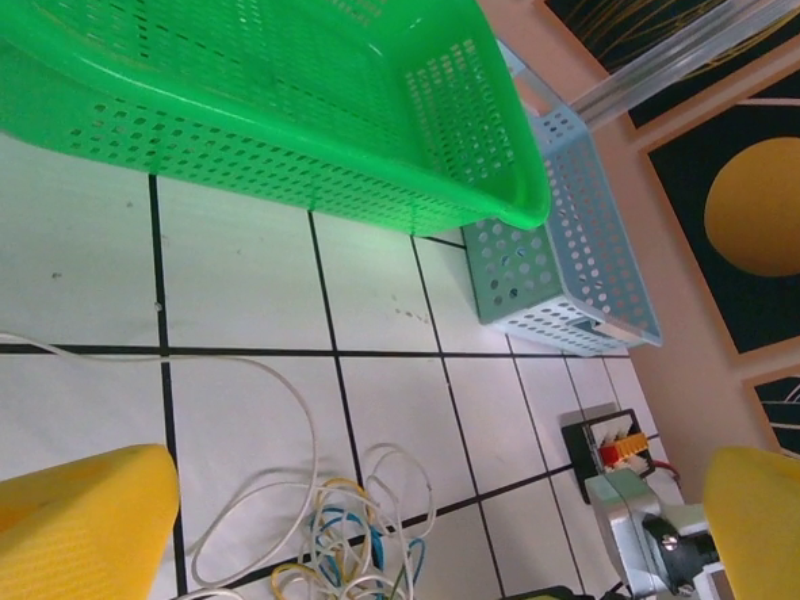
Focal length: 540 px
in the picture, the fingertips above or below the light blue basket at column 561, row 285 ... below
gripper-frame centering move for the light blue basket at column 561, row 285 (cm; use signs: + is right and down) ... [9.3, 10.8]
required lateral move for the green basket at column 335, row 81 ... left
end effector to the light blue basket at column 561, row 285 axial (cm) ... 28.2
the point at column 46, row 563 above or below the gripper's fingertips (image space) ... below
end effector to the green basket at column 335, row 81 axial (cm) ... 37.3
